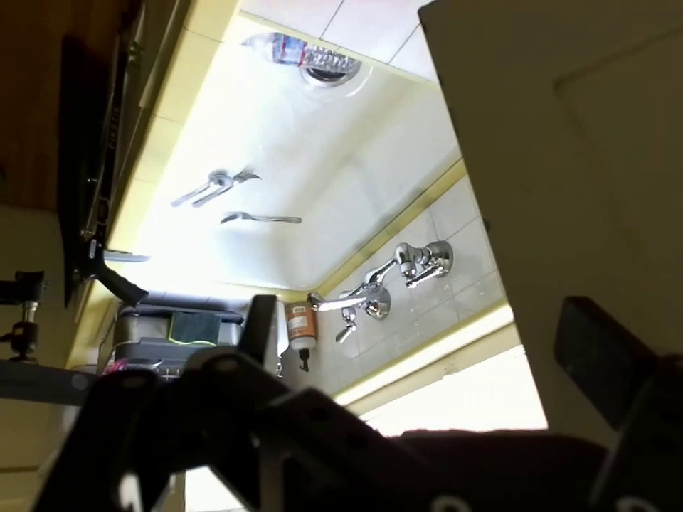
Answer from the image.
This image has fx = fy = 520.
Prompt: Is a drain visible?
Response: yes

Prompt: What's the depth to the sink at pixel column 299, row 134?
Response: Measured from the camera, the sink at pixel column 299, row 134 is 92.4 cm away.

Prompt: Along the viewing direction, how far away is the spot at column 592, row 385?
Response: From the viewpoint of this photo, the spot at column 592, row 385 is 14.4 cm away.

